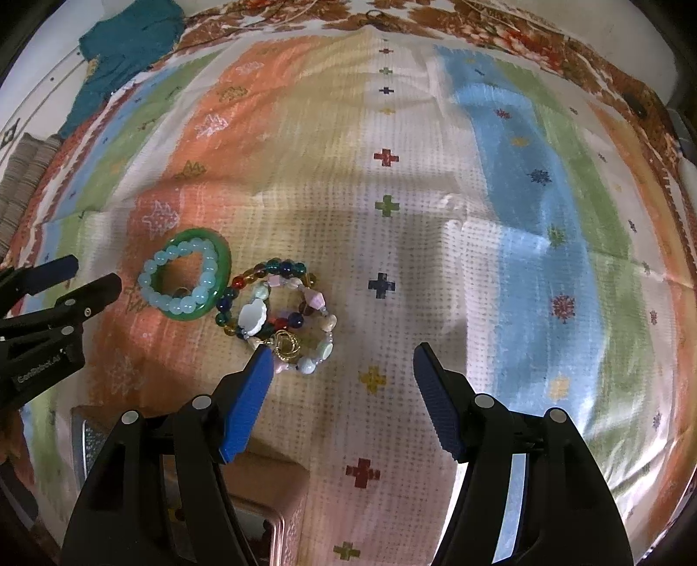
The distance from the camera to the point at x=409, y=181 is 7.2 inches.
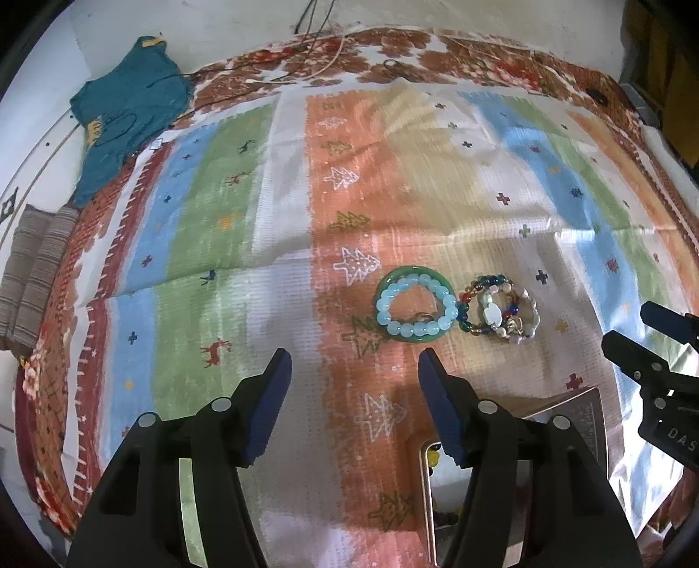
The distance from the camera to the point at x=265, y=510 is 5.8 inches.
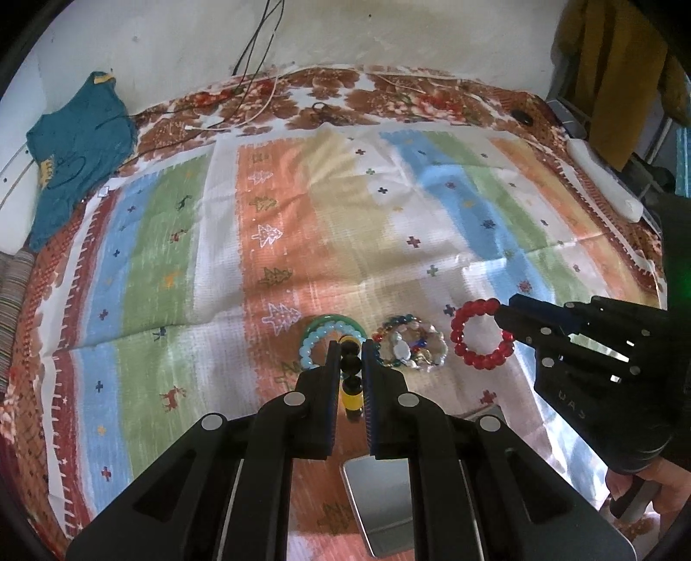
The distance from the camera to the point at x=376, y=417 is 2.9 inches.
